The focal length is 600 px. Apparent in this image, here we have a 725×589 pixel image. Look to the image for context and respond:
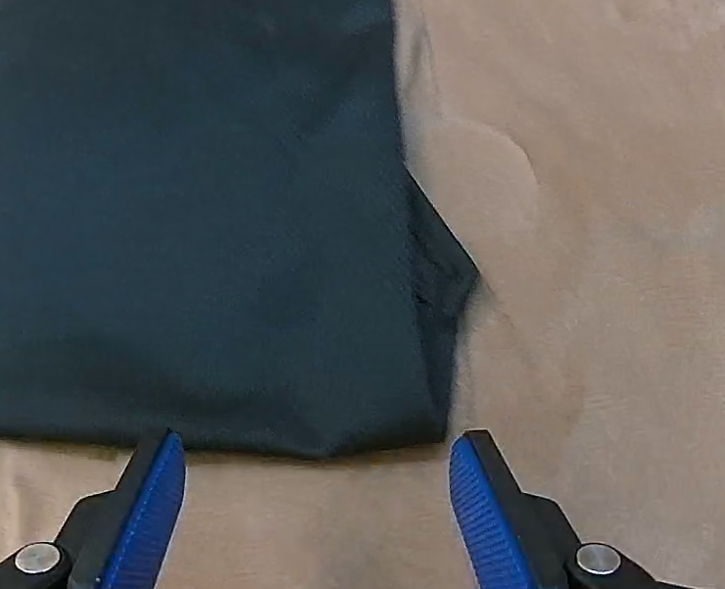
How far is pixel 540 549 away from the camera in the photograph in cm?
8.1

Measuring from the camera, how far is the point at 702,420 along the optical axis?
15.3cm

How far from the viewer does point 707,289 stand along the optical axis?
0.547 feet

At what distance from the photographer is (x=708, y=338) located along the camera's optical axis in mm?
162

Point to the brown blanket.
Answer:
[667,236]

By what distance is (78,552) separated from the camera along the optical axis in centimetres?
7.5

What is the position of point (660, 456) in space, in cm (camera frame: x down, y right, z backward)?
(4.4, 8.3, -15.1)

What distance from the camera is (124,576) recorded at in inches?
2.98

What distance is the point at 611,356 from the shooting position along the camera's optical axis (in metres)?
0.16

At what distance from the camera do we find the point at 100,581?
0.228 ft
